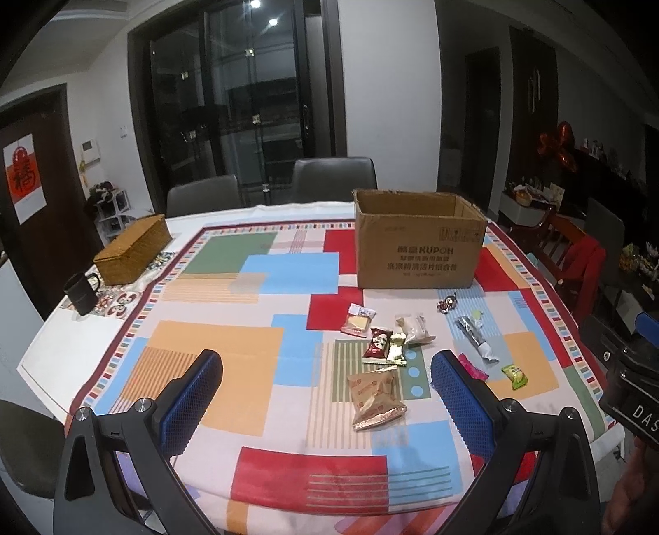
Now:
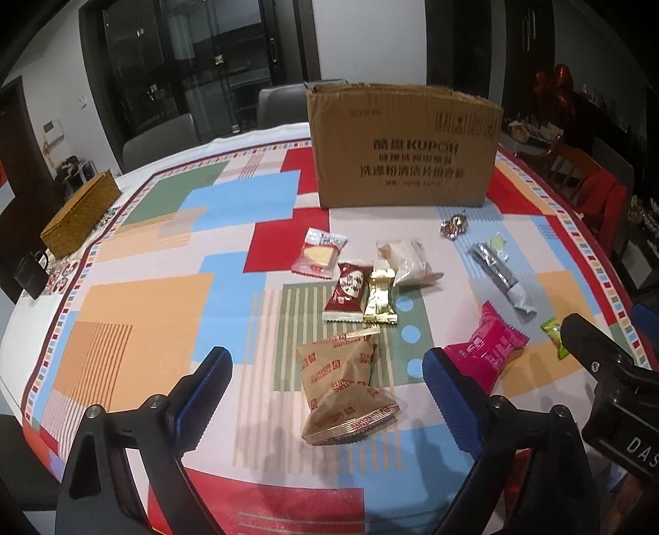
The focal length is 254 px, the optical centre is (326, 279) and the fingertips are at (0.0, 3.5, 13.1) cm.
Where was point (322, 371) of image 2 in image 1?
[366, 387]
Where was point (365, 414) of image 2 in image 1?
[388, 411]
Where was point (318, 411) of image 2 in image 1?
[364, 408]
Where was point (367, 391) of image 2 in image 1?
[390, 398]
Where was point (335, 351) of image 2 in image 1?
[373, 377]
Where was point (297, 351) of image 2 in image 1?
[347, 378]
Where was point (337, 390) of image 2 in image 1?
[375, 396]
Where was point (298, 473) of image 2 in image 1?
[347, 448]
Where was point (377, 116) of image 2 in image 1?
[402, 231]
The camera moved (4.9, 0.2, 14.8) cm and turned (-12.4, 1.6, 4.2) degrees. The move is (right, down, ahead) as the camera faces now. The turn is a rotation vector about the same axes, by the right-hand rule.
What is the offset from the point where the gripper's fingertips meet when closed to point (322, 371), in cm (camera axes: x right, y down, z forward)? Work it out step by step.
In image 1: (366, 387)
Lens distortion: too large to triangulate
Depth by eye ~ 16.2 cm
Right of the camera ~ -0.3 cm
Down from the camera ~ 6.1 cm
From the fingertips = (right, down, depth) - fingertips = (-0.3, 6.1, 16.2) - (0.0, 3.5, 13.1) = (-0.3, 2.6, 3.1) cm
If I closed now, would that point be between the fingertips? no
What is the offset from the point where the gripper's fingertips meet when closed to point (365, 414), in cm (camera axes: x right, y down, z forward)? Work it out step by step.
In image 1: (388, 411)
Lens distortion: too large to triangulate
Depth by eye ~ 14.6 cm
Right of the camera ~ 2.5 cm
Down from the camera ~ 8.7 cm
From the fingertips = (right, down, depth) - fingertips = (2.5, 8.7, 14.6) - (0.0, 3.5, 13.1) = (2.5, 5.2, 1.5) cm
If I closed now, would that point be between the fingertips? no
